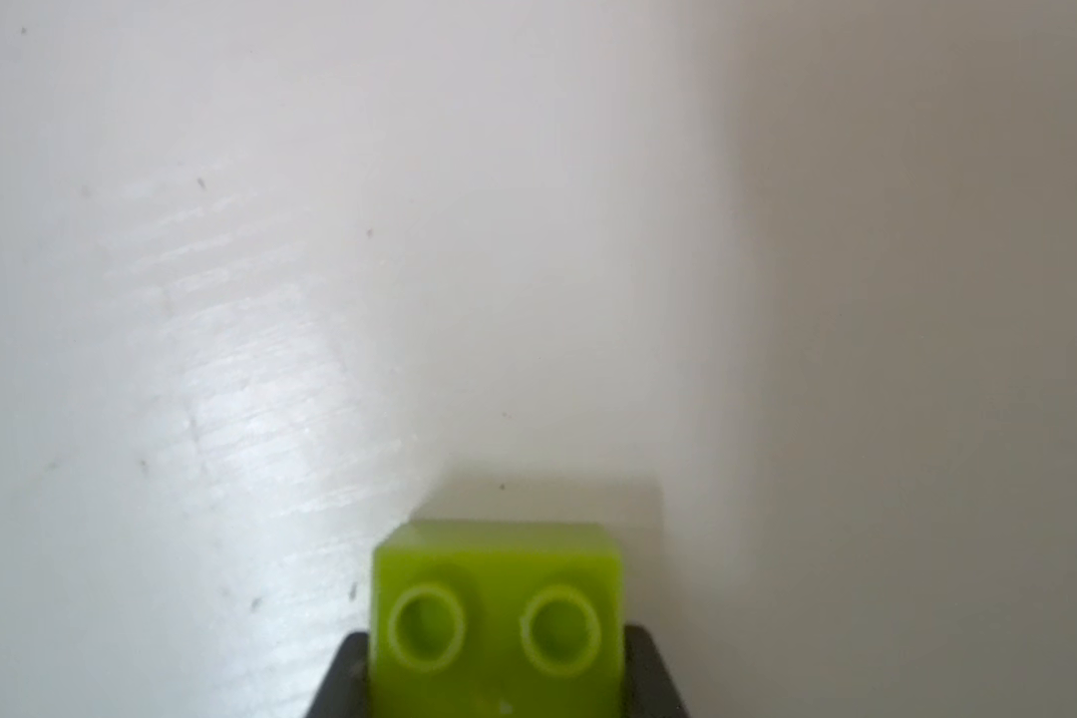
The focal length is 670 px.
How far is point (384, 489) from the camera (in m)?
0.103
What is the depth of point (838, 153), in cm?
10.4
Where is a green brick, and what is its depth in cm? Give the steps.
Location: (499, 599)
Edges: (370, 678), (621, 687)
Span in pixels = sqrt((621 - 370)**2 + (687 - 678)**2) = 251 px
Actual span ~ 3.1 cm
Distance from the camera = focal length * actual span / span in pixels = 670 * 3.1 / 251 = 8.3 cm
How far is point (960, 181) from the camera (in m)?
0.102
